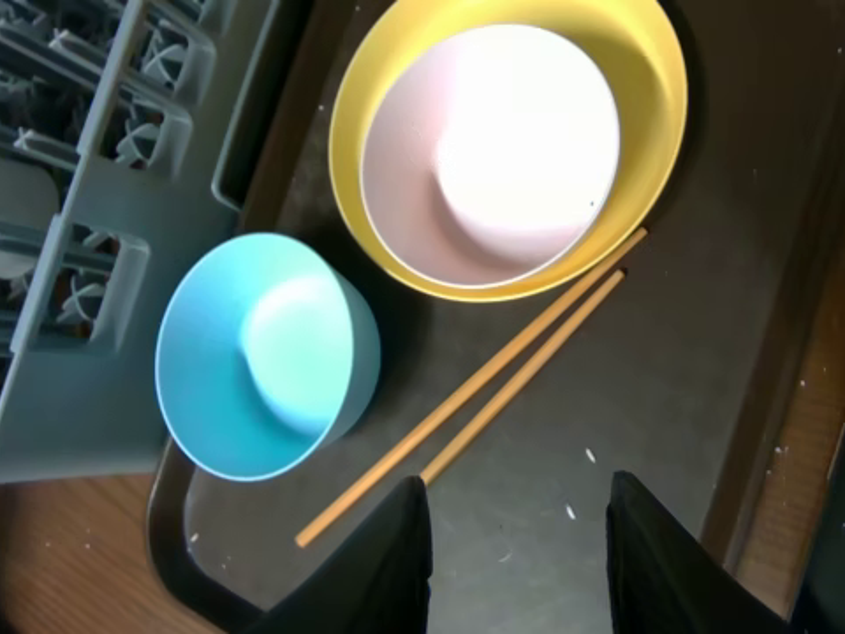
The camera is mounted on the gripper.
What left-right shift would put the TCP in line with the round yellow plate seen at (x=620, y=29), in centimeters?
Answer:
right 5.4
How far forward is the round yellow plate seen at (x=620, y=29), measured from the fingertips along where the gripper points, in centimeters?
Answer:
24.0
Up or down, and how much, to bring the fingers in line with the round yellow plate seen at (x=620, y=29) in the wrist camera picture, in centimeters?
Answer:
up 8.3
